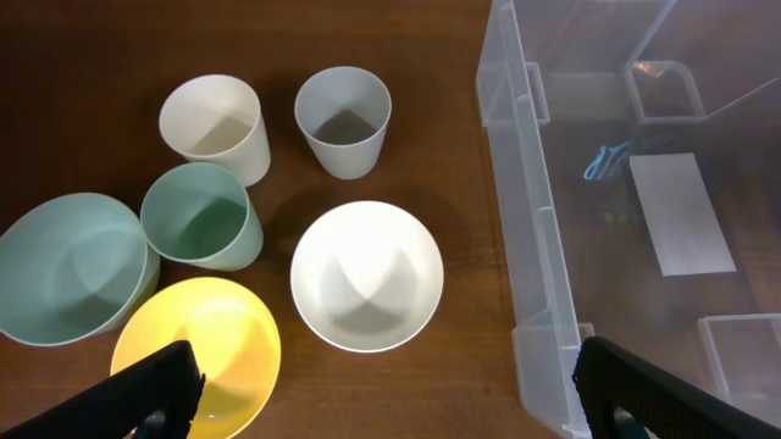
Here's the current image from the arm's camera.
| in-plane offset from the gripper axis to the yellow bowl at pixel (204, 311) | 15.8 cm left; 14.4 cm down |
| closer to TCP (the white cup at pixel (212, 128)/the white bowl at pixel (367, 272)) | the white bowl |
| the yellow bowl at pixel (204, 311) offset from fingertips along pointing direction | 19.5 cm |
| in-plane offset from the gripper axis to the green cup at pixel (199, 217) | 16.9 cm left; 7.8 cm down |
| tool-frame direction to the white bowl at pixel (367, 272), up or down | down |
